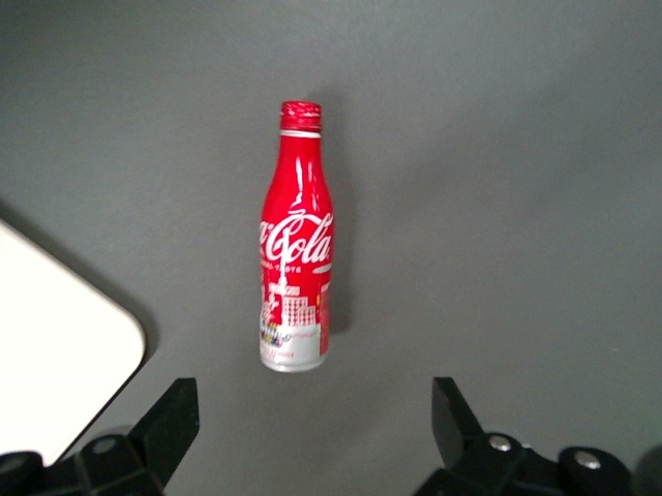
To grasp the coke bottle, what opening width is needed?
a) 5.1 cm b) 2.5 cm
a
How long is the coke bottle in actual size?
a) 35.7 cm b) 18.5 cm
b
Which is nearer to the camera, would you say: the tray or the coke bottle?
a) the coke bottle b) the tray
a
